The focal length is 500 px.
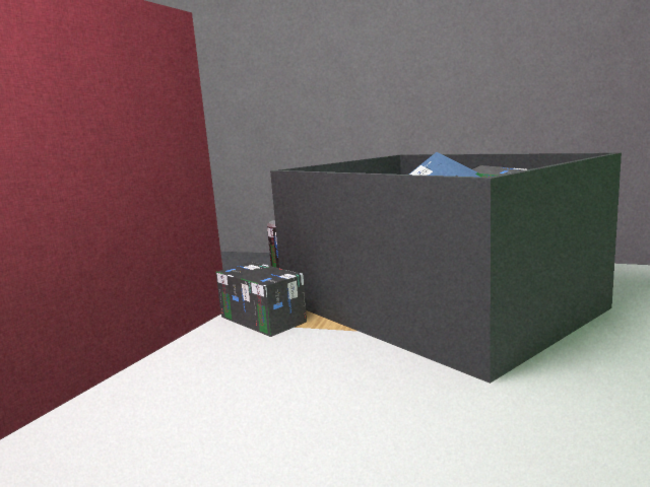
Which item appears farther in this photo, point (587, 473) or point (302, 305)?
point (302, 305)

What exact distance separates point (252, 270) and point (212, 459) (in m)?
0.354

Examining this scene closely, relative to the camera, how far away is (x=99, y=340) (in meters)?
1.003

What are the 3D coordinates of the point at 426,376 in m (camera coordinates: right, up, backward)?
(0.113, -0.150, -0.559)

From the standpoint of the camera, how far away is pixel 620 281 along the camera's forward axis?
82.2cm

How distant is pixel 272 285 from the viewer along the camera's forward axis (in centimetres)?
68.9

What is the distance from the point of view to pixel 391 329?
25.25 inches

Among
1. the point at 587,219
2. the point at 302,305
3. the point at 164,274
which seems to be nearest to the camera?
the point at 587,219

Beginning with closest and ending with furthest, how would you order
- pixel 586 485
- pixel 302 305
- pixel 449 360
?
pixel 586 485
pixel 449 360
pixel 302 305

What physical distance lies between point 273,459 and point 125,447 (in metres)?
0.146

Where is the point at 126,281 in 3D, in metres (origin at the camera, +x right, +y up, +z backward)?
(-0.422, -0.081, -1.060)

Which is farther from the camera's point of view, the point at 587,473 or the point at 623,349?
the point at 623,349

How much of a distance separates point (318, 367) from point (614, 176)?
0.464 m

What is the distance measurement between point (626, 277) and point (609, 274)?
0.184 meters

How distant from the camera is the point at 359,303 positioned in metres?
0.683

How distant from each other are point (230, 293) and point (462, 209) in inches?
15.21

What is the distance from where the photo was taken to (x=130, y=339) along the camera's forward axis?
3.528 ft

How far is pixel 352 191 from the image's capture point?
648mm

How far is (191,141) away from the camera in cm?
122.3

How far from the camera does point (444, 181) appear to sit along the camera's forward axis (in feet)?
1.740

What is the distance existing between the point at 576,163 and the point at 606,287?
0.209 metres

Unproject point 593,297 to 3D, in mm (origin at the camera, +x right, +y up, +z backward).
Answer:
(361, -73, -670)
